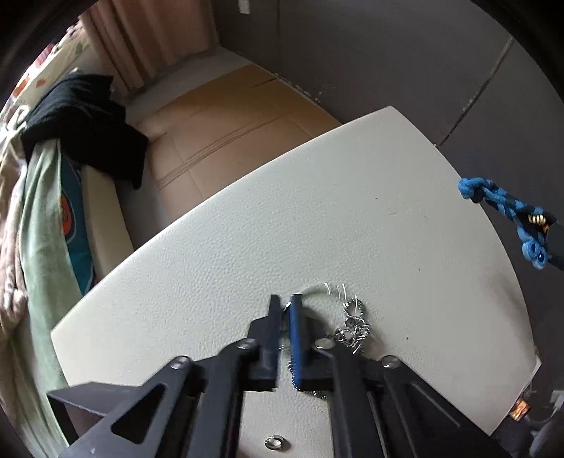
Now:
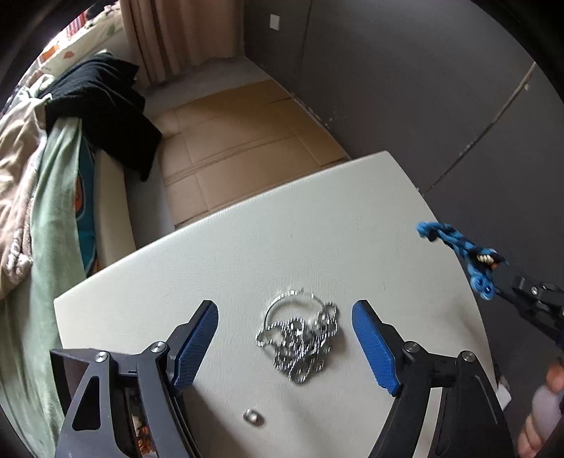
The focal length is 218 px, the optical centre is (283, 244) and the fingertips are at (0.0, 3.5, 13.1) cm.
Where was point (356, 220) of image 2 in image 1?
[373, 185]
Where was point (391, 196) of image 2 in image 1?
[406, 152]
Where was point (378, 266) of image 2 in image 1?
[407, 239]
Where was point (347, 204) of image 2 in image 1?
[358, 167]
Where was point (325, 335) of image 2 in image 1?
[356, 339]
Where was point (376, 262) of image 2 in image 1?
[405, 234]
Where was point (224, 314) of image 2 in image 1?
[237, 320]
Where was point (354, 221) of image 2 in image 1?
[371, 187]
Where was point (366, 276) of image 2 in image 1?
[394, 254]
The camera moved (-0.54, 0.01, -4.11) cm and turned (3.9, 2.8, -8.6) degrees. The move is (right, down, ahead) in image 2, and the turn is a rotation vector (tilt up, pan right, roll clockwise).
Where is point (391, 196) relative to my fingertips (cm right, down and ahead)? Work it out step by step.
Match in image 1: (406, 152)
Lens distortion: too large to triangulate
Estimated depth: about 19.8 cm
Right of the camera: about 11.0 cm
Down from the camera: about -4.9 cm
Offset = (right, down, depth) - fingertips = (11.0, -4.9, 19.8) - (0.0, 3.5, 13.1) = (11.0, -8.4, 6.7) cm
Between the fingers? no
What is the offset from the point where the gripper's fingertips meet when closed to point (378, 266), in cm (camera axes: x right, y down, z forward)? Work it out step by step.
Match in image 1: (407, 239)
Lens distortion: too large to triangulate
Estimated depth: about 17.6 cm
Right of the camera: about 8.2 cm
Down from the camera: about 1.9 cm
Offset = (right, down, depth) - fingertips = (8.2, 1.9, 17.6) - (0.0, 3.5, 13.1) = (8.2, -1.6, 4.5) cm
Between the fingers? no
